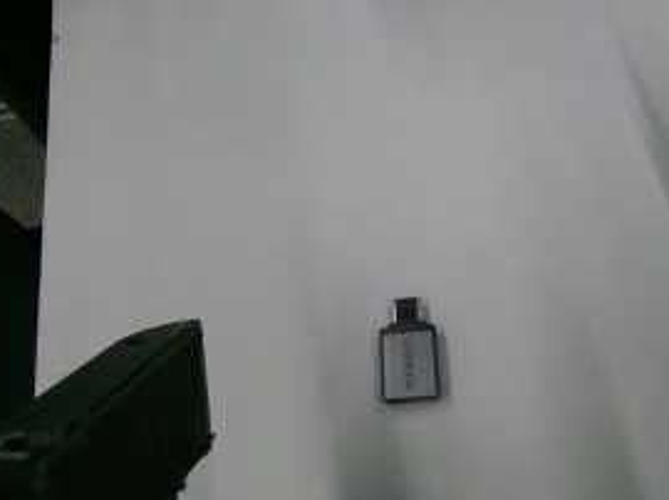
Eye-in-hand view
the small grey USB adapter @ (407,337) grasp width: 1.4cm
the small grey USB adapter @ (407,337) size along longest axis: 2.6cm
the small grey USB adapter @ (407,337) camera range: 13.4cm
